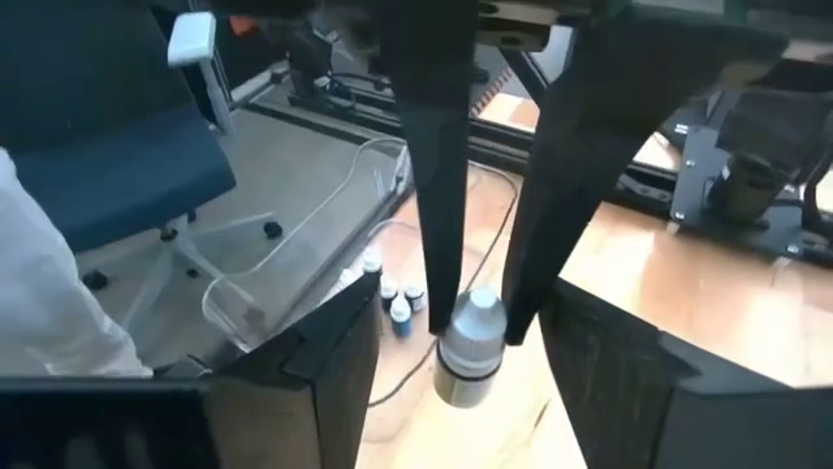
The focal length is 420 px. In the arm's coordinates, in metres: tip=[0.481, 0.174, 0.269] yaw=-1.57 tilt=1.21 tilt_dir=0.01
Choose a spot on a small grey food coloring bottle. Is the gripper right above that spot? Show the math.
Small grey food coloring bottle: at (465, 369)
Where the gripper would land: (456, 303)
Offset right in the image ≈ 0.002 m
Offset up in the image ≈ -0.014 m
Image right, in the arm's axes = (cos(yaw), sin(yaw)) = (cos(-1.57), sin(-1.57)) = (0.001, -1.000)
Image up, in the arm's axes = (-sin(yaw), cos(yaw)) = (1.000, 0.001)
Move = offset right × image right + offset up × image up = 0.002 × (0.001, -1.000) + (-0.014) × (1.000, 0.001) = (-0.014, -0.002) m
New position = tip + move = (0.481, 0.174) + (-0.014, -0.002) = (0.467, 0.172) m
Length of the move = √((-0.014)² + (-0.002)²) = 0.014 m
Lined up (within 0.02 m)? 0.014 < 0.02, so yes
